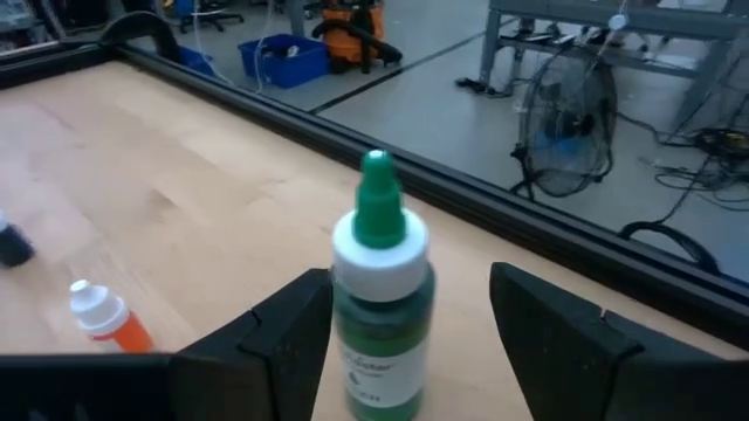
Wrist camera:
- To retreat from the white cap near 107,318, should a gripper at the image's centre head left or right in the picture?
= right
- Which way should I push the green food coloring bottle near 377,315 to get it closer to the white cap near 107,318: left or right, from the camera's view?
= left
- Under the convention that brightness falls off with distance from the lens in a depth image, which object shows up more brightly, the green food coloring bottle near 377,315 or the white cap near 107,318?
= the green food coloring bottle
